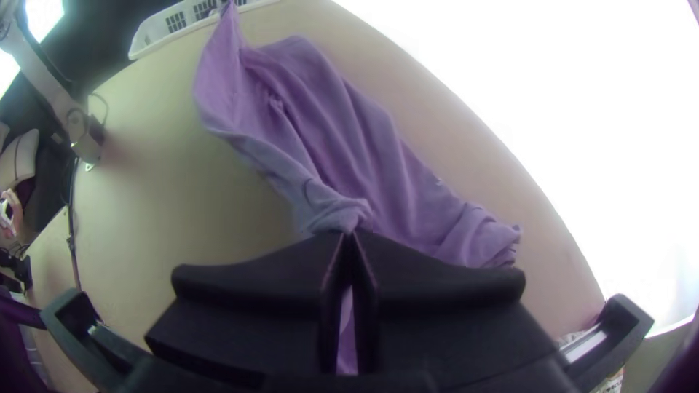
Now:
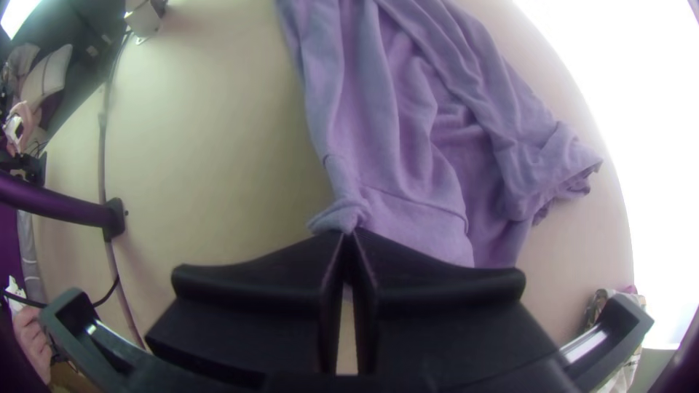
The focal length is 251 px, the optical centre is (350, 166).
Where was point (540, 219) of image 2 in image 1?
hidden
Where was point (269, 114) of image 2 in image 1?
[189, 255]
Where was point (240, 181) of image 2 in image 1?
hidden
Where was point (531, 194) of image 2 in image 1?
hidden
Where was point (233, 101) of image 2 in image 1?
[162, 242]
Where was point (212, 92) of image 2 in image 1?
[147, 233]
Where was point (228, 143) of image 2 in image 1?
[164, 279]
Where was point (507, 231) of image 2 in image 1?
hidden
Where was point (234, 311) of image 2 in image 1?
on the gripper
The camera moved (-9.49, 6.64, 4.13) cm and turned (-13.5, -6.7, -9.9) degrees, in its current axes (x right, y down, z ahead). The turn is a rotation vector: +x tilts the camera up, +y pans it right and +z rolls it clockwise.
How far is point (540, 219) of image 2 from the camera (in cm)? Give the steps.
Same point in image 1: hidden, so can't triangulate
Estimated depth: about 21.9 cm
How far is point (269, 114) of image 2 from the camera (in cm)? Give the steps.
Same point in image 1: (189, 255)
Lens distortion: too large to triangulate
Estimated depth: about 24.2 cm
